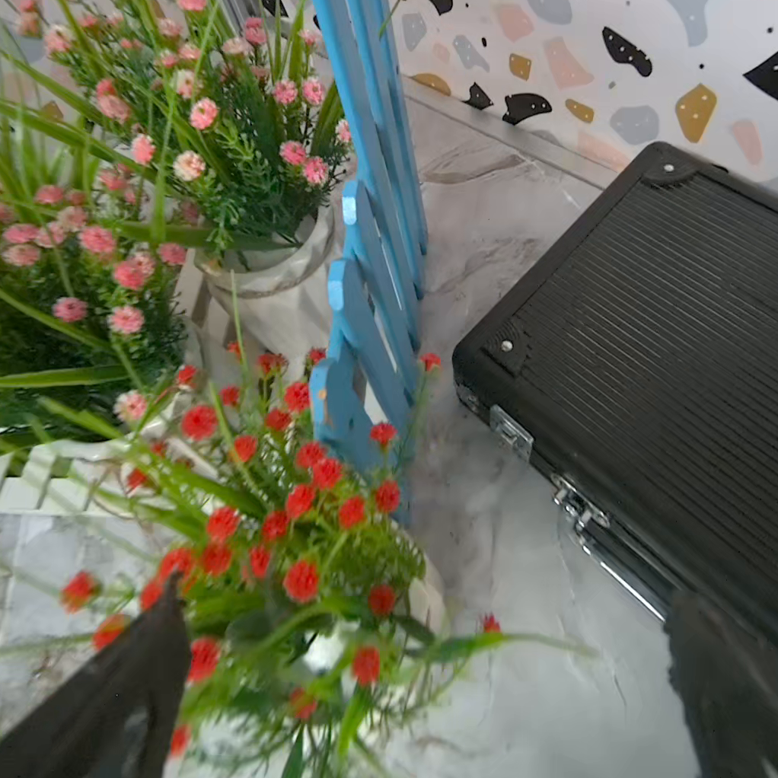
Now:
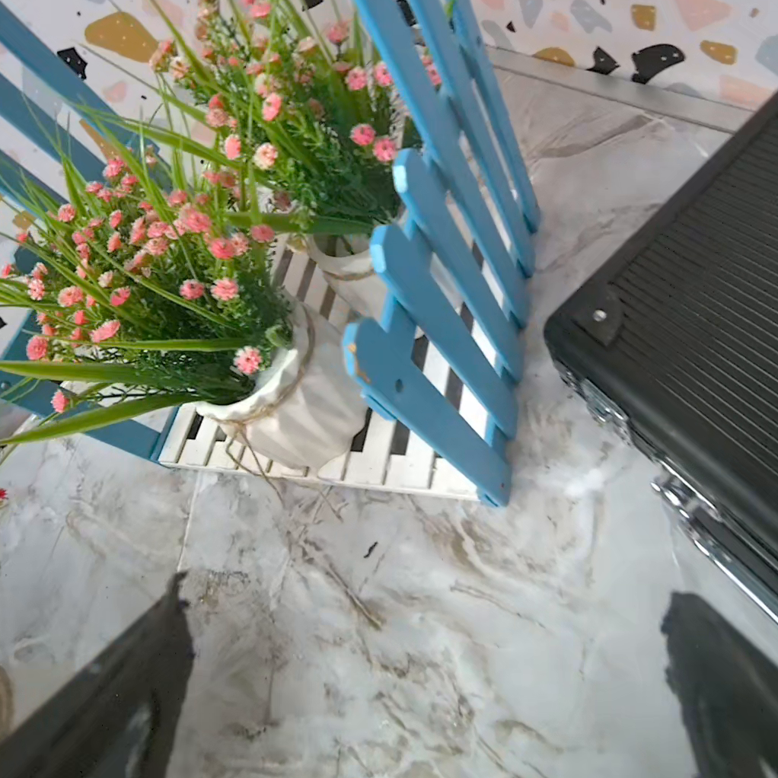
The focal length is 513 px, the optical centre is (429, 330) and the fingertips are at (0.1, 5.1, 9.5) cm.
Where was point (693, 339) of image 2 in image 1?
[586, 370]
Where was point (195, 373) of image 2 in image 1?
[60, 407]
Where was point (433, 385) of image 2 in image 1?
[370, 419]
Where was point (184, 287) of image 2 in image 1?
[59, 307]
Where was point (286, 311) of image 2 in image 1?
[180, 336]
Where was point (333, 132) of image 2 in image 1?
[254, 143]
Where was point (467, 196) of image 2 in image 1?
[389, 226]
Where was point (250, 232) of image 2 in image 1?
[159, 251]
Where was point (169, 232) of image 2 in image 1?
[41, 238]
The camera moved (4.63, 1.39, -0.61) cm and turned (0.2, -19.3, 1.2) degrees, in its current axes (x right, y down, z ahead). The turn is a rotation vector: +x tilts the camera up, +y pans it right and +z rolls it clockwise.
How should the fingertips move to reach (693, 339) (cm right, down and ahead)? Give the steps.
In image 1: (586, 370)
Lens distortion: small
Without the rotation = (586, 370) rotated by (-0.2, 19.3, -1.2) degrees = (807, 374)
Disparity in x = 807 − 693 = 114 px
Pixels from centre = 807 − 429 = 378 px
Depth = (focal length × move right − pixels from centre × move ahead) ÷ disparity = (513 × 4.63 − 378 × (-0.61)) ÷ 114 = (2375.19 − (-230.58)) ÷ 114 = 2605.77 ÷ 114 = 22.9 cm
Right of the camera = (x − centre x) × depth ÷ focal length = (693 − 429) × 22.9 ÷ 513 = 11.8 cm
Down from the camera = (y − centre y) × depth ÷ focal length = (339 − 330) × 22.9 ÷ 513 = 0.4 cm
From the fingertips = (right, down, depth) − fingertips = (11.8, 0.4, 22.9) − (0.1, 5.1, 9.5) = (11.7, -4.7, 13.4) cm
If I closed now, would that point be between the fingertips? no
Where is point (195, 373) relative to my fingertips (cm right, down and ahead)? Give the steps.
In image 1: (60, 407)
Lens distortion: small
Without the rotation = (60, 407) rotated by (-0.2, 19.3, -1.2) degrees = (279, 402)
Disparity in x = 279 − 195 = 84 px
Pixels from centre = 279 − 429 = -150 px
Depth = (focal length × move right − pixels from centre × move ahead) ÷ disparity = (513 × 4.63 − (-150) × (-0.61)) ÷ 84 = (2375.19 − 91.5) ÷ 84 = 2283.69 ÷ 84 = 27.2 cm
Right of the camera ≈ -12.5 cm
Down from the camera ≈ 2.1 cm
From the fingertips = (right, down, depth) − fingertips = (-12.5, 2.1, 27.2) − (0.1, 5.1, 9.5) = (-12.6, -3.0, 17.7) cm
If I closed now, would that point be between the fingertips? no
